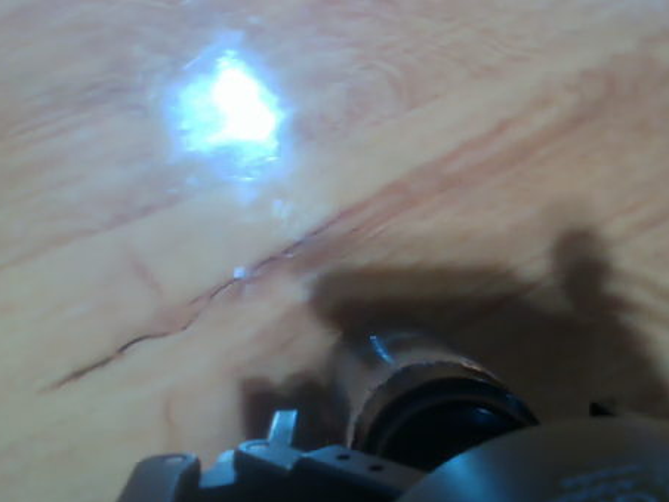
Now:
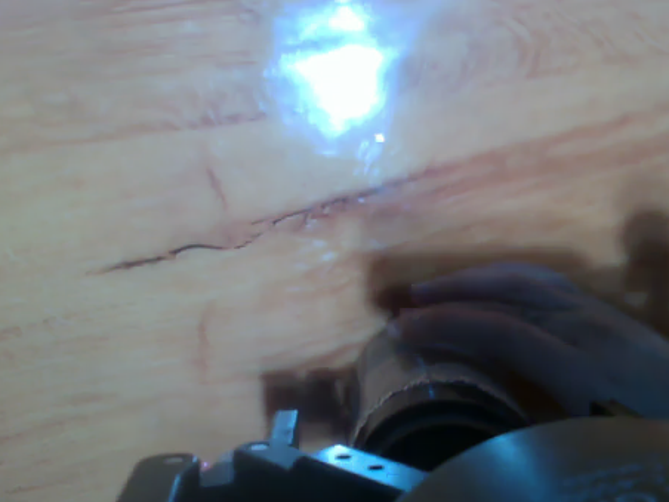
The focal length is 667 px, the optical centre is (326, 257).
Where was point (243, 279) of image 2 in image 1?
[194, 357]
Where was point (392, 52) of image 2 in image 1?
[282, 114]
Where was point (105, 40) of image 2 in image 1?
[3, 166]
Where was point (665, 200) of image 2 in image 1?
[558, 187]
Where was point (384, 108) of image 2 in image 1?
[286, 166]
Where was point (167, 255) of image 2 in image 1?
[115, 354]
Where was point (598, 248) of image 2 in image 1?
[511, 245]
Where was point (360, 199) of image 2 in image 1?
[287, 254]
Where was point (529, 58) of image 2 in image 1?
[405, 90]
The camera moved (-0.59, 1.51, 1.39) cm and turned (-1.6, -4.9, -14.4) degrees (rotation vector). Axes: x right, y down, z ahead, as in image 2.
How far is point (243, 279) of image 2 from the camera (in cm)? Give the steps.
In image 1: (194, 357)
Lens distortion: small
With the camera's turn undone = (194, 357) rotated by (1.6, 4.9, 14.4) degrees = (234, 309)
Parallax in y = 309 - 279 = 30 px
Pixels from centre = 309 - 257 = 52 px
Depth = (focal length * move down - pixels from centre * move ahead) / parallax = (667 * 1.51 - 52 * 1.39) / 30 = (1007.17 - 72.28) / 30 = 934.89 / 30 = 31.2 cm
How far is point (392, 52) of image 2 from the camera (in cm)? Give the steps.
In image 1: (282, 114)
Lens distortion: small
With the camera's turn undone = (282, 114) rotated by (1.6, 4.9, 14.4) degrees = (378, 95)
Parallax in y = 95 - 52 = 43 px
Pixels from centre = 95 - 257 = -162 px
Depth = (focal length * move down - pixels from centre * move ahead) / parallax = (667 * 1.51 - (-162) * 1.39) / 43 = (1007.17 - (-225.18)) / 43 = 1232.35 / 43 = 28.7 cm
